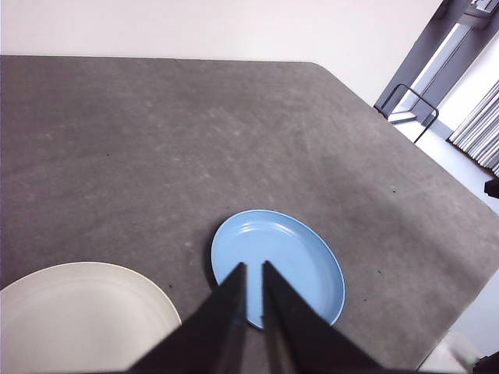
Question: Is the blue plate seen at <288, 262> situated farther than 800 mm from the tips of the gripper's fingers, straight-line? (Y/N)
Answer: N

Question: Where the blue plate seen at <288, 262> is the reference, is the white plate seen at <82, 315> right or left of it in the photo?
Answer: Left

